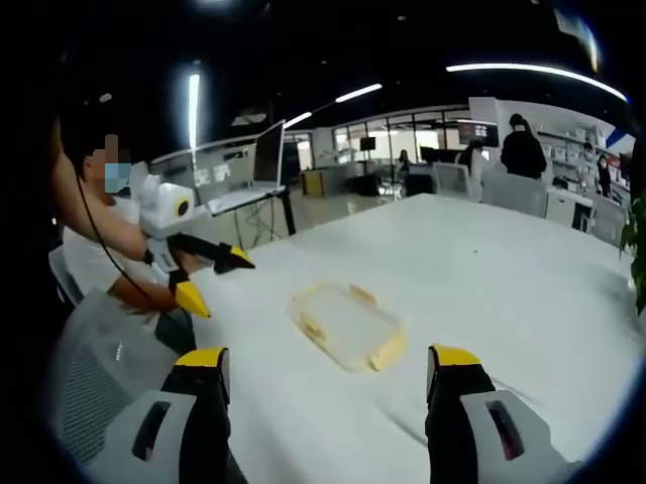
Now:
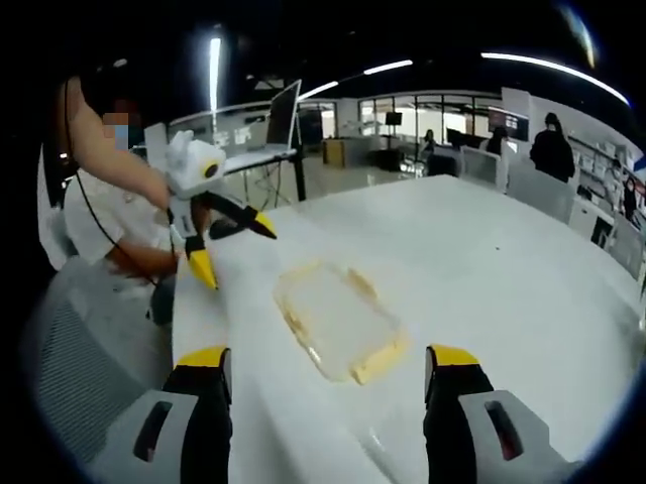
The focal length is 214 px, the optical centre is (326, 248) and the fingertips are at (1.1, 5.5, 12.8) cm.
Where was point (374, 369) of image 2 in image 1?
[387, 356]
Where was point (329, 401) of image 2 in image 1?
[350, 389]
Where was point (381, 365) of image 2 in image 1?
[392, 353]
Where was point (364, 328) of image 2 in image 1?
[371, 328]
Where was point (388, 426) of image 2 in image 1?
[405, 404]
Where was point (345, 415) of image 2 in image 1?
[366, 398]
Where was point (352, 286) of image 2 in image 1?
[354, 298]
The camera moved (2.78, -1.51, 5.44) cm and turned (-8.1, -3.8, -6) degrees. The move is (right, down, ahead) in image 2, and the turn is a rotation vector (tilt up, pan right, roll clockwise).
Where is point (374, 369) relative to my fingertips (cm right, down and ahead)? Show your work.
In image 1: (387, 356)
Lens distortion: large, but it mostly cancels out here
Without the rotation = (387, 356) rotated by (8.1, 3.8, 6) degrees = (389, 328)
Disparity in y = 328 − 369 = -41 px
Pixels from centre = 328 − 248 = 80 px
Depth = (focal length × move down − pixels from centre × move ahead) / disparity = (214 × (-1.51) − 80 × 5.44) / (-41) = (-323.14 − 435.2) / (-41) = -758.34 / (-41) = 18.5 cm
Right of the camera ≈ 4.8 cm
Down from the camera ≈ 12.1 cm
From the fingertips = (right, down, depth) − fingertips = (4.8, 12.1, 18.5) − (1.1, 5.5, 12.8) = (3.7, 6.6, 5.7) cm
Between the fingers? no
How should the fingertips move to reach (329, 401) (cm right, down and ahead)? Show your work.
In image 1: (350, 389)
Lens distortion: too large to triangulate
Depth by eye ≈ 16.4 cm
Right of the camera ≈ 0.2 cm
Down from the camera ≈ 14.5 cm
From the fingertips = (right, down, depth) − fingertips = (0.2, 14.5, 16.4) − (1.1, 5.5, 12.8) = (-0.9, 9.0, 3.6) cm
Between the fingers? no
